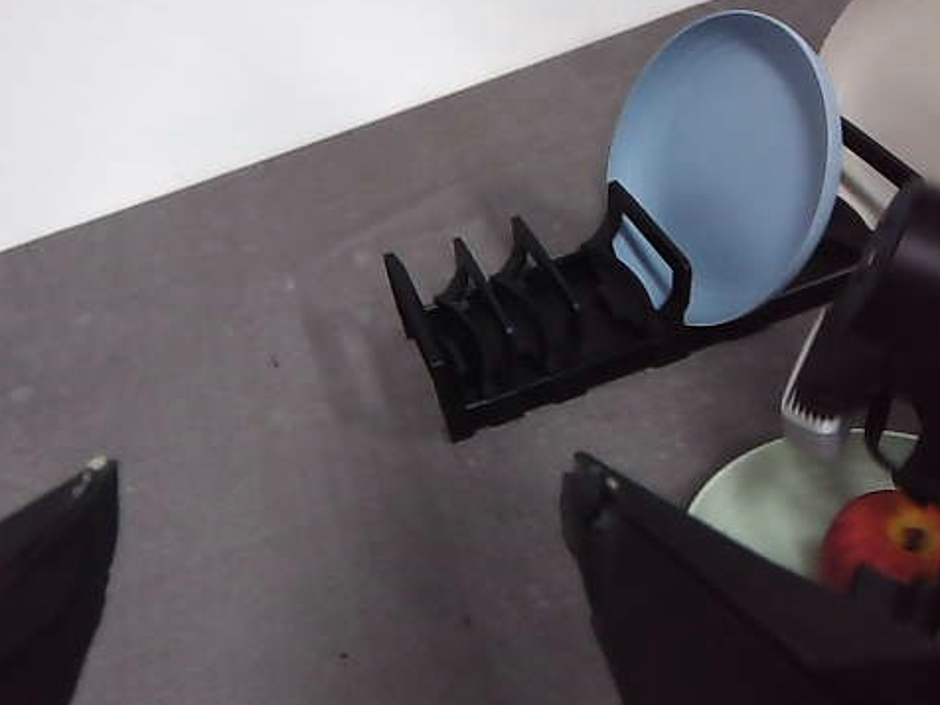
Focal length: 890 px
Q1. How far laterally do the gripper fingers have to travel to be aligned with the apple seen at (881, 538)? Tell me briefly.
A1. From here, 266 millimeters right.

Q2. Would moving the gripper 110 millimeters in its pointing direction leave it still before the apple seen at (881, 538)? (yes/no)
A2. Yes.

